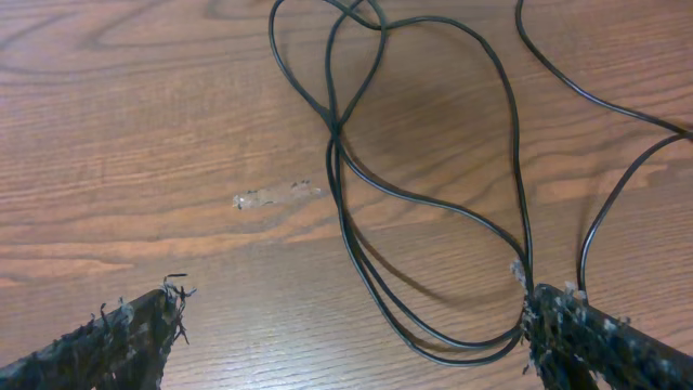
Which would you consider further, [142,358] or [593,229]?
[593,229]

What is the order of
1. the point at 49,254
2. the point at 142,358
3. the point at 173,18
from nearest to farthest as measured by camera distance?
the point at 142,358, the point at 49,254, the point at 173,18

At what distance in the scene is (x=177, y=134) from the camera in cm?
34.4

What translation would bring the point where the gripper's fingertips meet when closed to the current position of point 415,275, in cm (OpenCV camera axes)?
(6.2, 3.6, 20.6)

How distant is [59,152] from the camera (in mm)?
347

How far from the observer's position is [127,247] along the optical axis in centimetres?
32.1

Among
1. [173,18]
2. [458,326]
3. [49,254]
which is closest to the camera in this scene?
[458,326]

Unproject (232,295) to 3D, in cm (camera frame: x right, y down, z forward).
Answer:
(-9.7, 8.9, 30.6)

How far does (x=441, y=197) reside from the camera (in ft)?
1.031

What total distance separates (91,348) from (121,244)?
299 mm

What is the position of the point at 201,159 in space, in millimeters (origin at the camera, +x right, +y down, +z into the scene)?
(-135, -32, 336)

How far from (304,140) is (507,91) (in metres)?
0.199

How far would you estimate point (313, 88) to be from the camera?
1.137ft

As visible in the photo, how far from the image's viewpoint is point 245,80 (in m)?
0.353

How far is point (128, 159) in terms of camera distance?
341mm

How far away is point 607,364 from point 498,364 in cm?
25.6

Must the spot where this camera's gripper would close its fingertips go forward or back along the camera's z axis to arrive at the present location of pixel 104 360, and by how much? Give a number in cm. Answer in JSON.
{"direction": "back", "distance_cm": 2.5}

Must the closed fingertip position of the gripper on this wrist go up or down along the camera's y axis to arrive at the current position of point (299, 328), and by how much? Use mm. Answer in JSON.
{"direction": "down", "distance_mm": 80}

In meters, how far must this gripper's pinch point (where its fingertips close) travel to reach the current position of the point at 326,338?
0.217

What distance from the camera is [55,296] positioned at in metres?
0.315

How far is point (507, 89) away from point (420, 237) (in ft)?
0.546

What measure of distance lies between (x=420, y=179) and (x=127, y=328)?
0.897 feet

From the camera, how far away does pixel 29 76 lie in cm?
36.9

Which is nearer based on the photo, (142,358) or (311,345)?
(142,358)

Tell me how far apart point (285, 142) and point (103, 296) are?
0.214 m

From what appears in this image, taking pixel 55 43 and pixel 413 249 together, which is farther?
pixel 55 43

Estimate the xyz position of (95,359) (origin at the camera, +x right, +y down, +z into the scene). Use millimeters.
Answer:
(-48, 32, 67)
